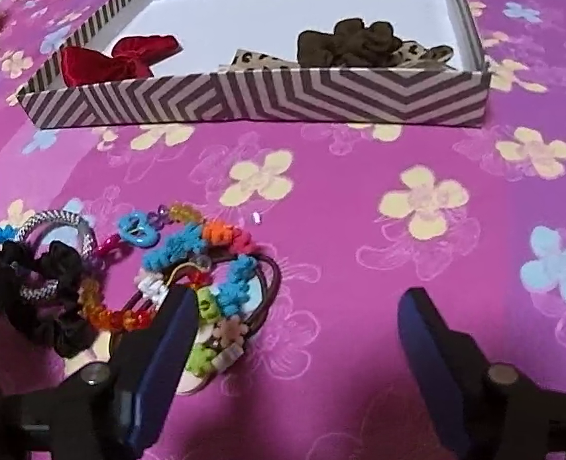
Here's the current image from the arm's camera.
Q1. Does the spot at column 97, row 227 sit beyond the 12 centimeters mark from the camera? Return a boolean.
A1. True

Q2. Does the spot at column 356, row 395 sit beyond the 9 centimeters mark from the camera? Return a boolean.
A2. True

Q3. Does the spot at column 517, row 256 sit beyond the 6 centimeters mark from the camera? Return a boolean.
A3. True

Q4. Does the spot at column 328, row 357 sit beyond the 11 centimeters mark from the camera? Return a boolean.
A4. True

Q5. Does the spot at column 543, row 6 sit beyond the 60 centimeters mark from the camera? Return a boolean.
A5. False

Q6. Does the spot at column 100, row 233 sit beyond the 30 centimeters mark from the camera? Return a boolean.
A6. False

